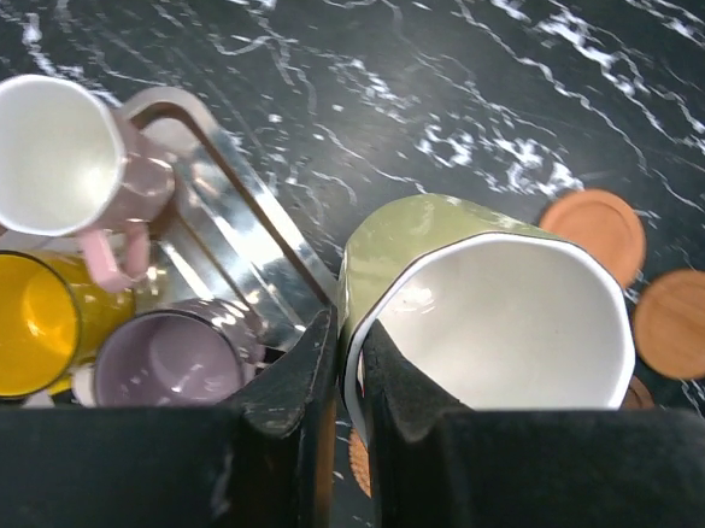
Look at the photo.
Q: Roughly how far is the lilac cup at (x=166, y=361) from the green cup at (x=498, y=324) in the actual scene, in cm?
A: 27.8 cm
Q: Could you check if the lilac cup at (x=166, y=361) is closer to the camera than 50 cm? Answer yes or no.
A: yes
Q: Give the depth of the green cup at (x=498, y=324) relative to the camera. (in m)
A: 0.177 m
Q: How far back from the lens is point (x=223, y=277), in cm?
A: 36.4 cm
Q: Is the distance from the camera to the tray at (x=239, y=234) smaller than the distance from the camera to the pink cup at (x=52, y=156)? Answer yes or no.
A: no
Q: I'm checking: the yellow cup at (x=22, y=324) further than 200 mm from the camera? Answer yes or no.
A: yes
